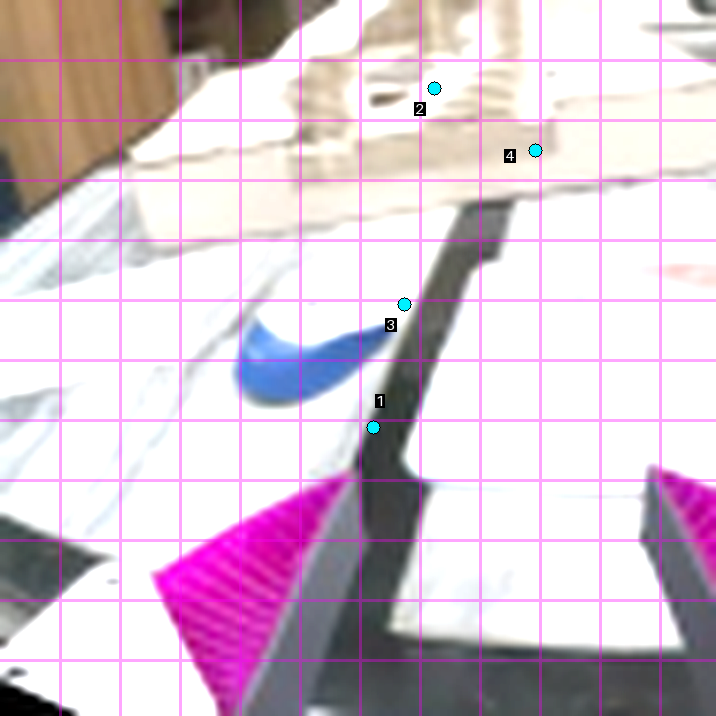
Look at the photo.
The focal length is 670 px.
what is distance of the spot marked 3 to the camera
46.8 cm
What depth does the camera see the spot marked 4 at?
54.3 cm
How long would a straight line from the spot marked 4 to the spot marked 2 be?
10.5 cm
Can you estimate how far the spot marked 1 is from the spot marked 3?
12.3 cm
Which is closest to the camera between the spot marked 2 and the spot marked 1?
The spot marked 1
